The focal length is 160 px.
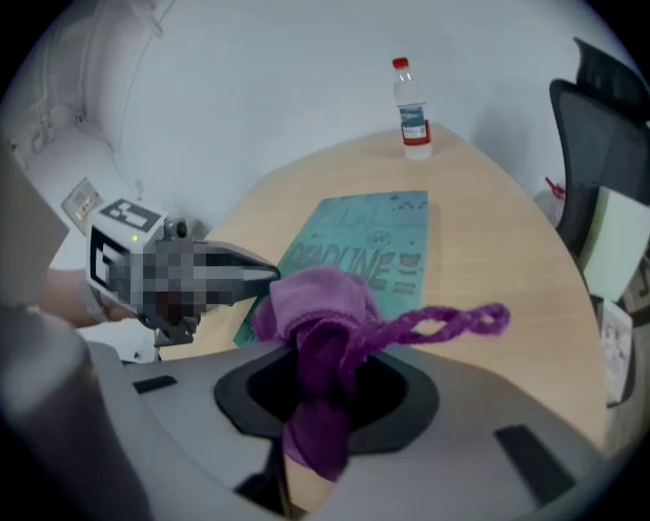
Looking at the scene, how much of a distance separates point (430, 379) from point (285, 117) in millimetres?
998

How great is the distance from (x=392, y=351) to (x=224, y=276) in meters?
0.16

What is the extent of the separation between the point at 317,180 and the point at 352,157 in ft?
0.50

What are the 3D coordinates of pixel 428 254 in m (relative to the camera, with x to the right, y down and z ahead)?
(0.122, -0.007, 0.167)

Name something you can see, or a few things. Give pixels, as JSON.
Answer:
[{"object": "clear plastic bottle", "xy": [410, 104]}]

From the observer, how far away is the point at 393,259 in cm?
14.4

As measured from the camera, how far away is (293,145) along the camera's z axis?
74.9 cm

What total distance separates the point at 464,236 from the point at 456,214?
44 millimetres

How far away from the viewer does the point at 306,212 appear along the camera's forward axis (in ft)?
1.13

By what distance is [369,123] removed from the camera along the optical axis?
0.58 m

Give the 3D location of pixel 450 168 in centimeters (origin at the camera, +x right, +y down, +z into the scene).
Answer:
(25.5, -18.7, 24.4)

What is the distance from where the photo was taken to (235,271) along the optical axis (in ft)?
0.51

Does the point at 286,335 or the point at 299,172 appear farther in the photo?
the point at 299,172

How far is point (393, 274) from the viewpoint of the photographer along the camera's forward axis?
135mm

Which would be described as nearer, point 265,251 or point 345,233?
point 345,233

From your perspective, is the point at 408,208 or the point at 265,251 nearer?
the point at 408,208

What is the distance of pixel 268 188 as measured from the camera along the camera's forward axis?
24.50 inches

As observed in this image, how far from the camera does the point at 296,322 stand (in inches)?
3.41
